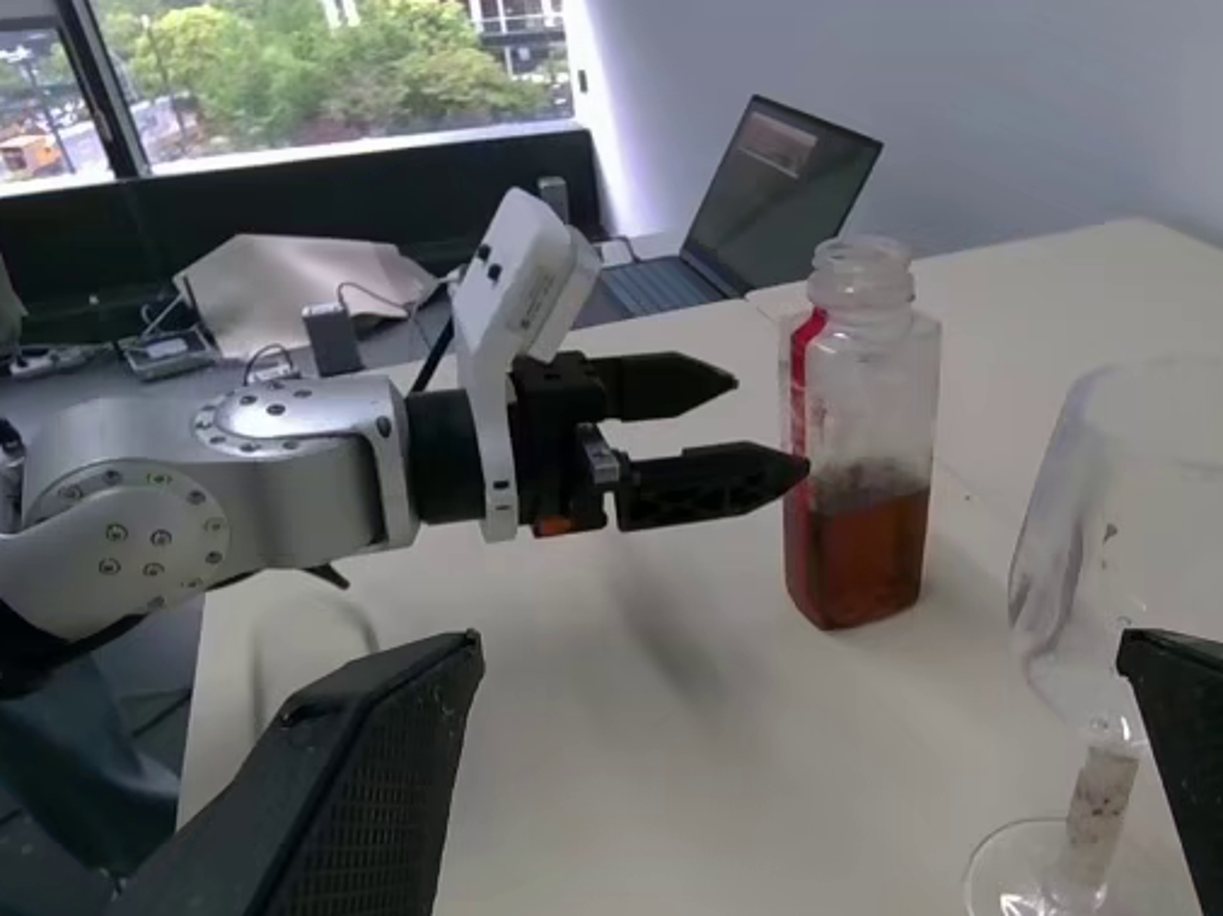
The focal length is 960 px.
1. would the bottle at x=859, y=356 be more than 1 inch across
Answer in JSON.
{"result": true}
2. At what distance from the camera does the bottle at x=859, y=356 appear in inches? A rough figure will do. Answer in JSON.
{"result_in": 13}
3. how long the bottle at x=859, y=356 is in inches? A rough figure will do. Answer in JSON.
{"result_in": 6}
